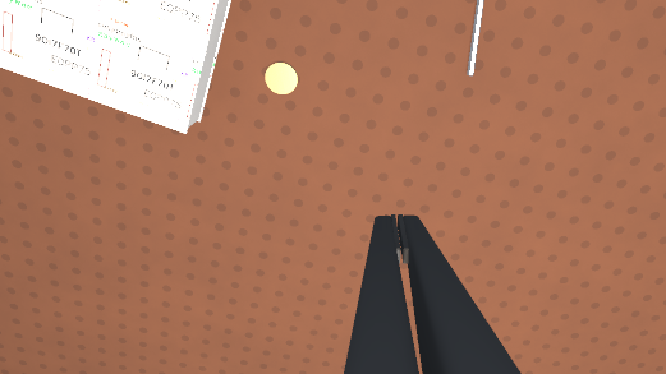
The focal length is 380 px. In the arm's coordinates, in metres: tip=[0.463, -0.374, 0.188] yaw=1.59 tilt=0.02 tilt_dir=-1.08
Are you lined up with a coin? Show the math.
Coin: at (281, 78)
Going straight down, the gripper lands at: (378, 71)
Gap right in the picture ≈ -0.076 m
Gap up in the picture ≈ -0.005 m
Picture right, in the arm's axes = (cos(yaw), sin(yaw)) = (cos(1.59), sin(1.59)) = (-0.019, 1.000)
Picture up, in the arm's axes = (-sin(yaw), cos(yaw)) = (-1.000, -0.019)
Move = gap right · picture right + gap up · picture up = -0.076 · (-0.019, 1.000) + (-0.005) · (-1.000, -0.019) = (0.006, -0.076) m
Target = tip + move = (0.463, -0.374) + (0.006, -0.076) = (0.469, -0.450) m
Length of the move = √(0.006² + (-0.076)²) = 0.076 m
Lined up (within 0.02 m)? 0.076 ≥ 0.02, so no
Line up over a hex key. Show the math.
Hex key: at (477, 17)
Going straight down, the gripper lands at: (378, 71)
Gap right in the picture ≈ 0.072 m
Gap up in the picture ≈ 0.041 m
Picture right, in the arm's axes = (cos(yaw), sin(yaw)) = (cos(1.59), sin(1.59)) = (-0.019, 1.000)
Picture up, in the arm's axes = (-sin(yaw), cos(yaw)) = (-1.000, -0.019)
Move = gap right · picture right + gap up · picture up = 0.072 · (-0.019, 1.000) + 0.041 · (-1.000, -0.019) = (-0.042, 0.071) m
Target = tip + move = (0.463, -0.374) + (-0.042, 0.071) = (0.421, -0.303) m
Length of the move = √((-0.042)² + 0.071²) = 0.082 m
Lined up before the move (within 0.02 m)? 0.082 ≥ 0.02, so no
